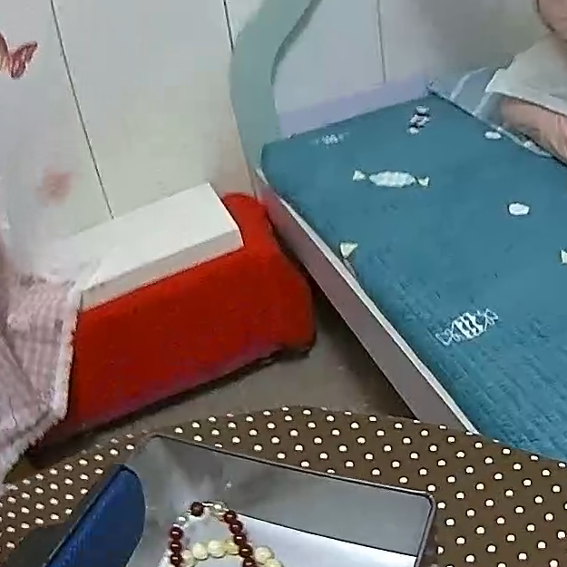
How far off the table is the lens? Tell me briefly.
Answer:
The camera is 26.5 cm above the table.
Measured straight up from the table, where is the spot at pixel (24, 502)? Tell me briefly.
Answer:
Measured up from the table, the spot at pixel (24, 502) is at 0.0 cm.
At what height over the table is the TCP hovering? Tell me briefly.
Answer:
The fingertips are 15.5 cm off the table.
